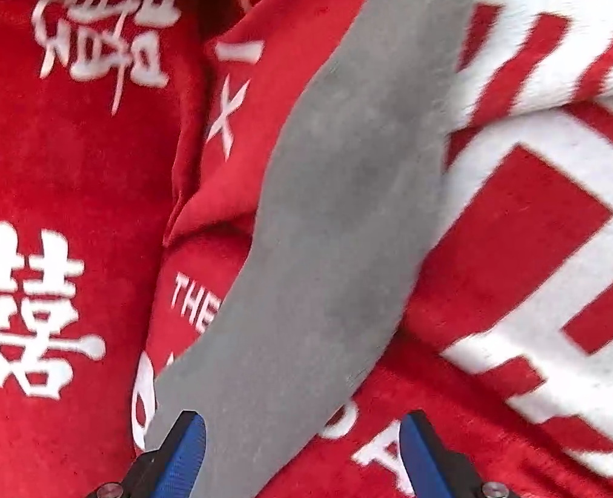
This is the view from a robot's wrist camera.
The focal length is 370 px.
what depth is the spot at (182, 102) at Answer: 334 mm
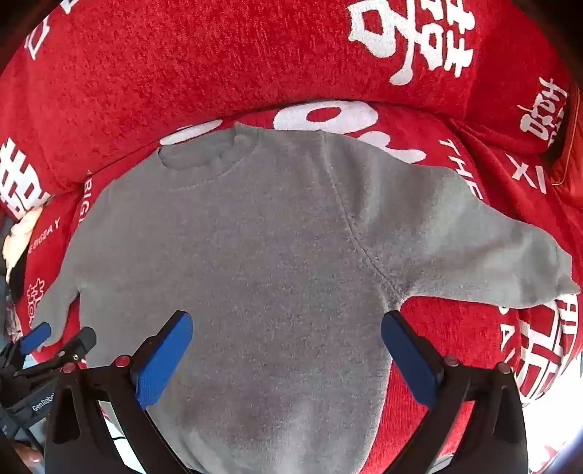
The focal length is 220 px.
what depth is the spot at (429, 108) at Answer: 216 mm
